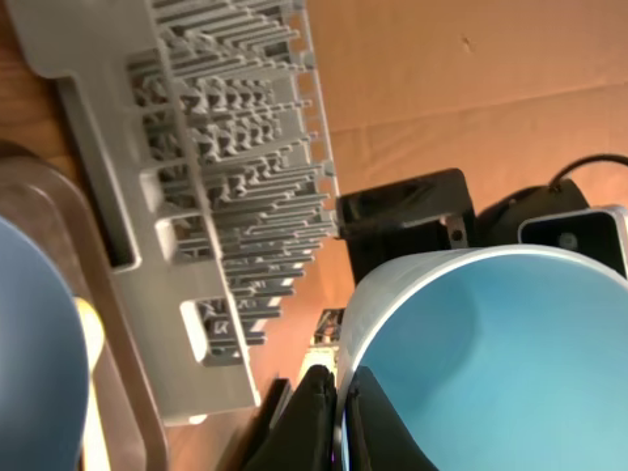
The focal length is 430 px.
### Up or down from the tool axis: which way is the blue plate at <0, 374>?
down

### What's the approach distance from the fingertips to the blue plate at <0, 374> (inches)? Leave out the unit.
4.3

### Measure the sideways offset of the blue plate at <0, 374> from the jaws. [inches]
left 7.4

